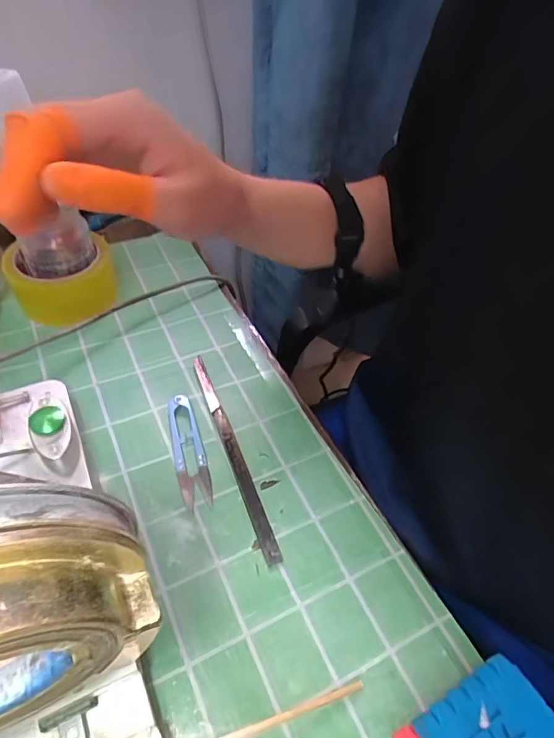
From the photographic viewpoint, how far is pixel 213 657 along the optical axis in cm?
29.2

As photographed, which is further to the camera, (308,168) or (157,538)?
(308,168)

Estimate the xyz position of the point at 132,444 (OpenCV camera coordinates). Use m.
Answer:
(-0.118, 0.062, 0.385)

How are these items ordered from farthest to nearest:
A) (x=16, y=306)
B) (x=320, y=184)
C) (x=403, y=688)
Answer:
(x=16, y=306) > (x=320, y=184) > (x=403, y=688)

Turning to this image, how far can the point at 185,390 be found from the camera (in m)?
0.422

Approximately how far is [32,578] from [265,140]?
598 mm

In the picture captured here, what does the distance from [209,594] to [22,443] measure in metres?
0.178

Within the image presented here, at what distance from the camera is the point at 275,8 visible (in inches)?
20.29

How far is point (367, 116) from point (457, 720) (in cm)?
71.4

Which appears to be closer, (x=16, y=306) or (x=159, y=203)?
(x=159, y=203)

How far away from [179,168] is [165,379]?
0.708 ft

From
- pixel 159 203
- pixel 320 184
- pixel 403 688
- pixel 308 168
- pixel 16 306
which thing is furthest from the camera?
pixel 308 168

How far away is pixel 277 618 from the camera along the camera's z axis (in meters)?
0.308

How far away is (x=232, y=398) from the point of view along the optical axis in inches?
16.41

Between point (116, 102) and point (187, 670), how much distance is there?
32.6 cm

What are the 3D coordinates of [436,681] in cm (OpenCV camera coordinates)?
(9.8, 19.2, 29.1)

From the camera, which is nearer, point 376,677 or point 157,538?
point 376,677

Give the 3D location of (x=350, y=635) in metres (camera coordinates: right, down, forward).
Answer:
(0.047, 0.171, 0.304)

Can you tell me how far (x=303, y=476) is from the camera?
377 mm

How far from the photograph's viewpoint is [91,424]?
1.290 ft

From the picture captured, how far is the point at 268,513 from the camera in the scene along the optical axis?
354 millimetres

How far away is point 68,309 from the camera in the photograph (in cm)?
46.2

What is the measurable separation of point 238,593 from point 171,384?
18.8 cm
